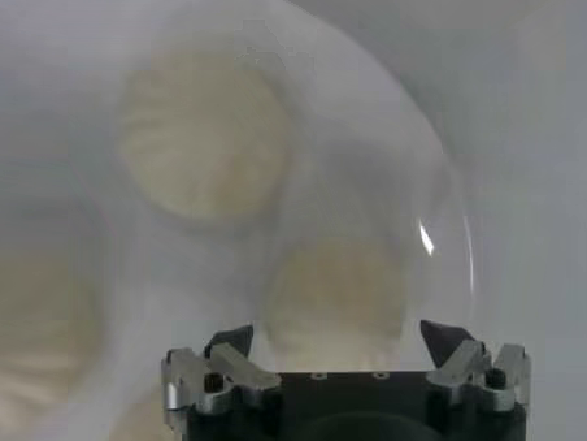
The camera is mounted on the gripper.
Query: What distance is point x=552, y=315 from the camera at in cm? Round it.
Result: around 30 centimetres
Query: Depth comparison between point x=343, y=232 and point x=526, y=38: which is farther?
Result: point x=526, y=38
Query: Is distance camera to point x=312, y=43 smaller than 40 centimetres?
Result: yes
